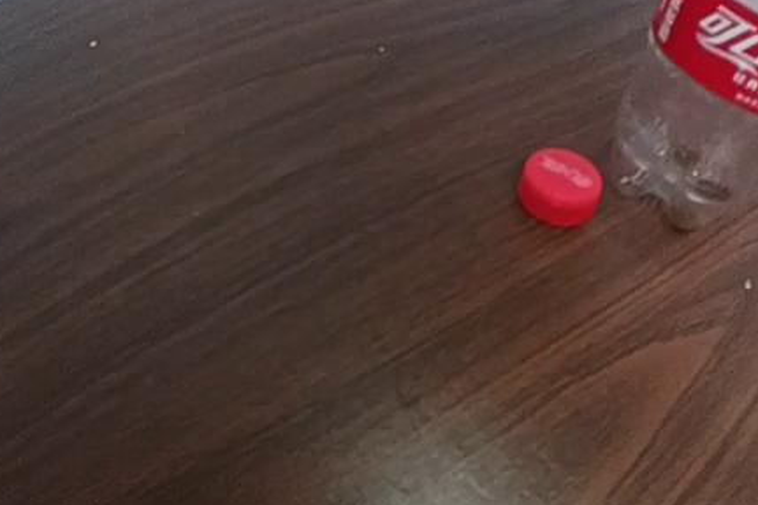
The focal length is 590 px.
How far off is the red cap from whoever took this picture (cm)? around 20.3 cm
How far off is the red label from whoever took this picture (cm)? around 14.2 cm
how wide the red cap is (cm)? around 2.8 cm
